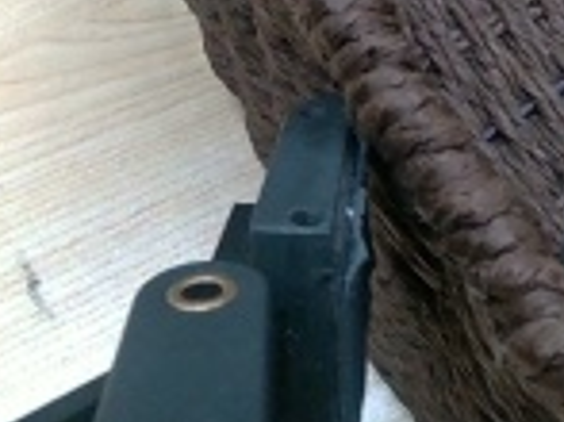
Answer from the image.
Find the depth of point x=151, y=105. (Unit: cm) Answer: around 22.3 cm
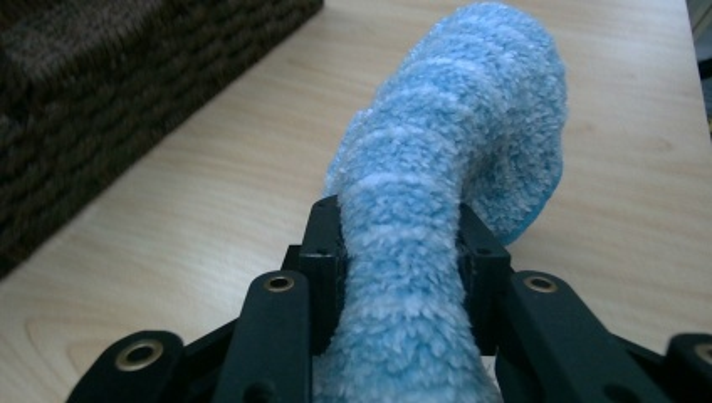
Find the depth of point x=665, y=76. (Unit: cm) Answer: around 24.8 cm
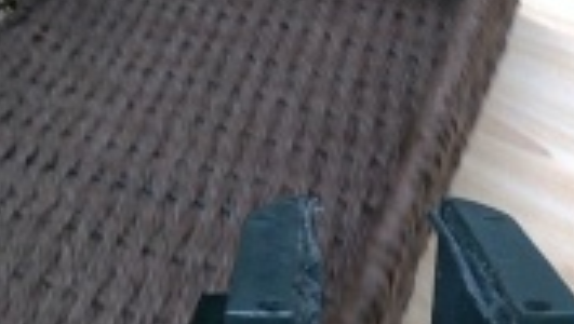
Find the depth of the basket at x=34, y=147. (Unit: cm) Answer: around 31.3 cm
